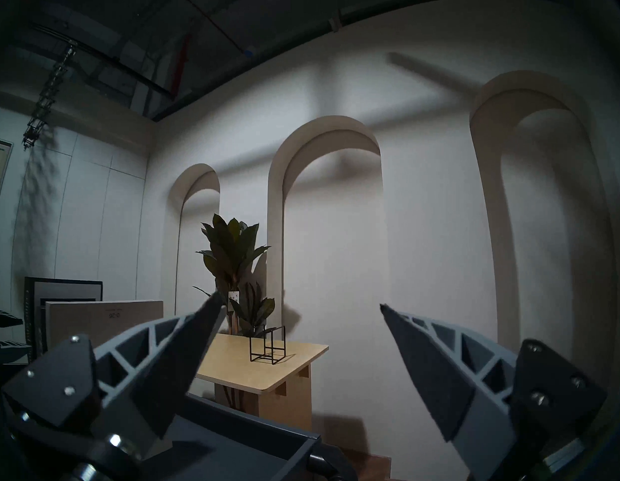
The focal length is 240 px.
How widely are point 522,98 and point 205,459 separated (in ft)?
6.83

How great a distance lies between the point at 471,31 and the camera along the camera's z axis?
1209 millimetres

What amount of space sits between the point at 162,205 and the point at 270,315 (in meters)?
1.63

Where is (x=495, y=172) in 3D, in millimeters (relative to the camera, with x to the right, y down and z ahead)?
(1044, -382, 1251)

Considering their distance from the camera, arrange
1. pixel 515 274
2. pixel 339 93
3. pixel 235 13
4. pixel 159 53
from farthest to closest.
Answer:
pixel 159 53 > pixel 235 13 > pixel 339 93 > pixel 515 274

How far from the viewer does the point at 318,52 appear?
67.63 inches

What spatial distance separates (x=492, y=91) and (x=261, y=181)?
5.242ft

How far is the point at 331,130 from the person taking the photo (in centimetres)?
175.6

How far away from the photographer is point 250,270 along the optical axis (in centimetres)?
167.0

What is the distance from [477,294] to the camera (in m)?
1.06

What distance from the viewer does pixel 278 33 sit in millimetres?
3245

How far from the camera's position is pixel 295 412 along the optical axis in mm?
1024

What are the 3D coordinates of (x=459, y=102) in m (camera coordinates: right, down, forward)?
(0.826, -0.762, 1.214)

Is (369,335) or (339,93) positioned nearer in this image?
(369,335)

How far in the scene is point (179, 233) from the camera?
94.93 inches

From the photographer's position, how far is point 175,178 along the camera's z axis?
2274 mm

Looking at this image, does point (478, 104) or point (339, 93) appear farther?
point (339, 93)

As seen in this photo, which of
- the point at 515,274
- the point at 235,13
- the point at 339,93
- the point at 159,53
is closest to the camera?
the point at 515,274

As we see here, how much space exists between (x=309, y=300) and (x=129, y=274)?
1.95m

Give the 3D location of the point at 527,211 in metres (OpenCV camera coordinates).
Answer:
(1.167, -0.157, 1.150)

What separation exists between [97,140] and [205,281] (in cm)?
178.7

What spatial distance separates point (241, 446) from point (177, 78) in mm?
4607

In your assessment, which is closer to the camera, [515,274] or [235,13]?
[515,274]
